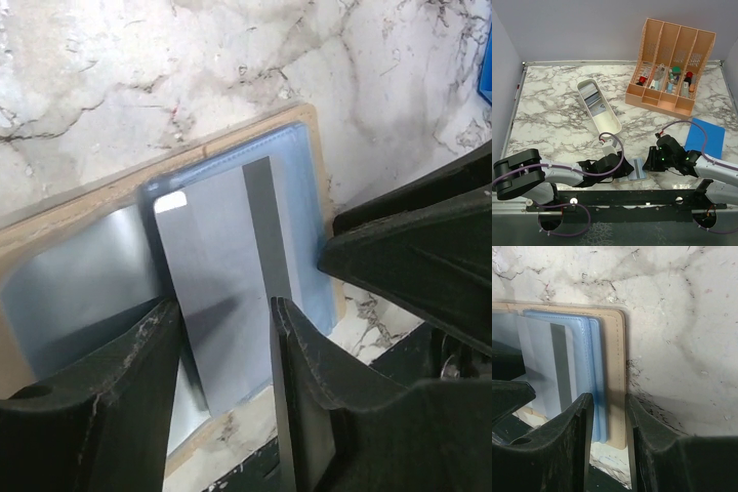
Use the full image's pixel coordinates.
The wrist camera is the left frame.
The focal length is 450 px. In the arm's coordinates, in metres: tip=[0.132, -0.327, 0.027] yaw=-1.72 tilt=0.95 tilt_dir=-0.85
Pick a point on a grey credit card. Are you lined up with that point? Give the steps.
Grey credit card: pixel (216, 246)
Spot straight below the gripper: (215, 302)
Error right in the picture ≈ 0.000 m
Error up in the picture ≈ 0.020 m
Picture right, in the arm's axes = (cos(yaw), sin(yaw)) = (cos(-1.72), sin(-1.72)) = (-0.149, -0.989)
Picture up, in the arm's axes = (-sin(yaw), cos(yaw)) = (0.989, -0.149)
Move = error right * picture right + error up * picture up = 0.000 * (-0.149, -0.989) + 0.020 * (0.989, -0.149) = (0.020, -0.003) m
Target = tip + move = (0.132, -0.327) + (0.020, -0.003) = (0.152, -0.330) m
Length of the move = sqrt(0.020^2 + (-0.003)^2) = 0.02022 m
Lined up (within 0.02 m)? 0.02022 >= 0.02, so no
